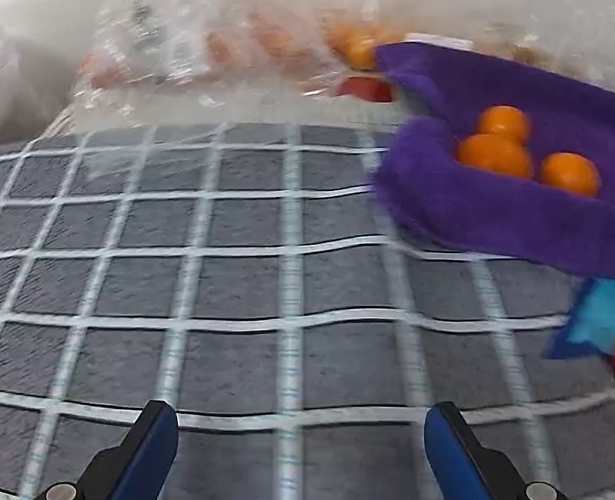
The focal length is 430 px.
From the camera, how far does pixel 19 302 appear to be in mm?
158

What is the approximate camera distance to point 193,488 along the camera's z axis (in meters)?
0.110

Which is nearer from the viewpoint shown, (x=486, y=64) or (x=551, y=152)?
(x=551, y=152)

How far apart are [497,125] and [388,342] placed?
0.535 feet

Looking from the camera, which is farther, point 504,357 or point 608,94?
point 608,94

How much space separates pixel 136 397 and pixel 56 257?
0.297 ft

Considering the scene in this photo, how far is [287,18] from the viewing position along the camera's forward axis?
0.301 m

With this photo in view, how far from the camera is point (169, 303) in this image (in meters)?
0.163

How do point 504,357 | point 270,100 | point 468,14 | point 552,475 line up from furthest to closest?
point 468,14 → point 270,100 → point 504,357 → point 552,475

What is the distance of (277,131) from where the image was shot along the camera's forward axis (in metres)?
0.248

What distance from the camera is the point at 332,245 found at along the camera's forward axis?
0.184m

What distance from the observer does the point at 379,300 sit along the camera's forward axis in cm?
16.0

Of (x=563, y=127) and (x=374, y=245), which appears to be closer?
(x=374, y=245)

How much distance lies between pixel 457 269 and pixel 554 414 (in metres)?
0.076

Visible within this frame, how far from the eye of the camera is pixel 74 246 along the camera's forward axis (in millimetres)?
185

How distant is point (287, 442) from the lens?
4.80 inches

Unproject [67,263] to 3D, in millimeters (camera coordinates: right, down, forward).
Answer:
(-111, 4, 177)

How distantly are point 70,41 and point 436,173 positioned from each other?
0.482 metres

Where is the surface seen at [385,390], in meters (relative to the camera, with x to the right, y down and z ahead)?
(0.026, 0.046, 0.133)

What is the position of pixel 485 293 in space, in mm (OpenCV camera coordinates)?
(75, 17, 170)

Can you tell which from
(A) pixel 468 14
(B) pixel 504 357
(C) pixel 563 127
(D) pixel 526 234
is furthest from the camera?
(A) pixel 468 14

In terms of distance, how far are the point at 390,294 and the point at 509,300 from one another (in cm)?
5.4

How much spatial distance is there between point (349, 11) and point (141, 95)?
218 mm
